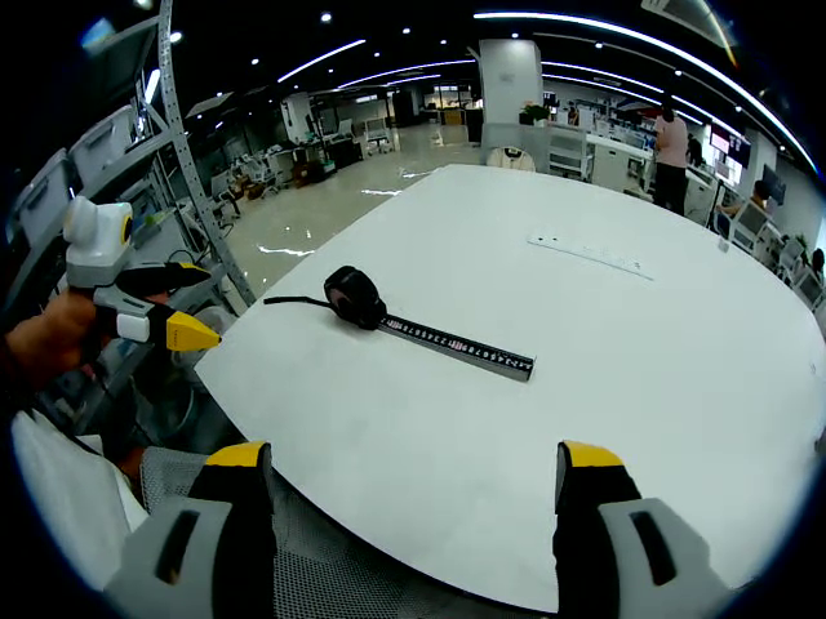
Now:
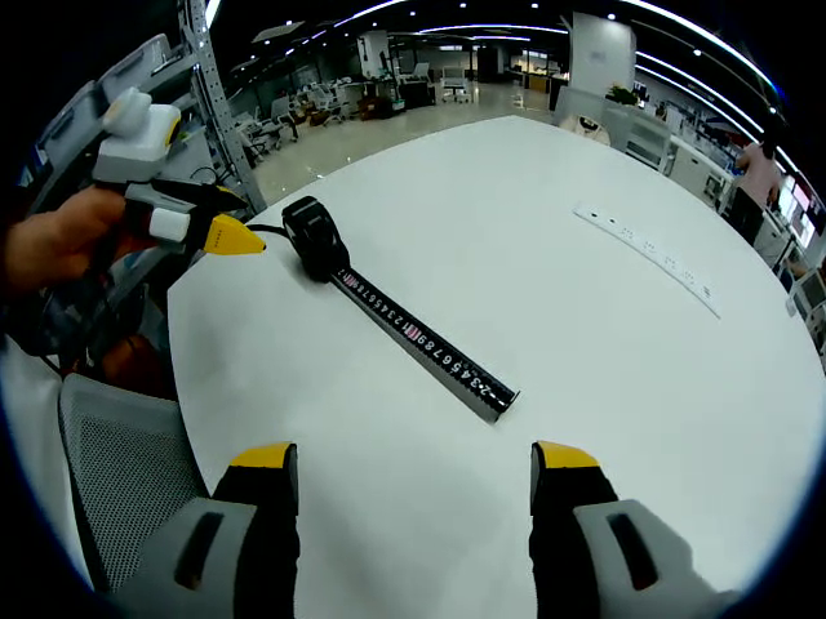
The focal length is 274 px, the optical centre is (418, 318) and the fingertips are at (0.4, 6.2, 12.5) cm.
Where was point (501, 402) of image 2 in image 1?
[527, 367]
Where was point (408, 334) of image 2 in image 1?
[454, 347]
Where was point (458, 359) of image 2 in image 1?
[492, 351]
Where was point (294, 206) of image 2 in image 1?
[339, 276]
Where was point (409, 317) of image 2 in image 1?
[451, 336]
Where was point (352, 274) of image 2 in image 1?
[394, 319]
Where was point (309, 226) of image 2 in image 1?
[351, 290]
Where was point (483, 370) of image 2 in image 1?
[509, 353]
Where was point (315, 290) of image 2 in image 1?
[365, 338]
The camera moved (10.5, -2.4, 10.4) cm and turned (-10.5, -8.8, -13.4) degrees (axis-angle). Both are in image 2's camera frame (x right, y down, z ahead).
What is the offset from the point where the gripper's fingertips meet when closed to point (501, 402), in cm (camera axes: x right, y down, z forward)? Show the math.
Same point in image 1: (527, 367)
Lens distortion: too large to triangulate
Estimated depth ≈ 18.8 cm
Right of the camera ≈ 6.1 cm
Down from the camera ≈ 6.2 cm
Offset = (right, down, depth) - fingertips = (6.1, 6.2, 18.8) - (0.4, 6.2, 12.5) = (5.7, 0.0, 6.3) cm
If I closed now, would that point be between the fingertips? no
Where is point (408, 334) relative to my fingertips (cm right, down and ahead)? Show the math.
Same point in image 1: (454, 347)
Lens distortion: small
Without the rotation = (454, 347) rotated by (10.5, 8.8, 13.4) degrees = (495, 310)
Shift in x = 495 - 408 = 87 px
Pixels from centre = 495 - 418 = 77 px
Depth = (focal length × move right - pixels from centre × move ahead) / shift = (274 × 10.5 - 77 × 10.4) / 87 = (2877 - 800.8) / 87 = 2076.2 / 87 = 23.9 cm
Right of the camera = (x - centre x) × depth / focal length = (408 - 418) × 23.9 / 274 = -0.9 cm
Down from the camera = (y - centre y) × depth / focal length = (334 - 318) × 23.9 / 274 = 1.4 cm
Offset = (right, down, depth) - fingertips = (-0.9, 1.4, 23.9) - (0.4, 6.2, 12.5) = (-1.3, -4.8, 11.4) cm
If I closed now, would that point be between the fingertips? no
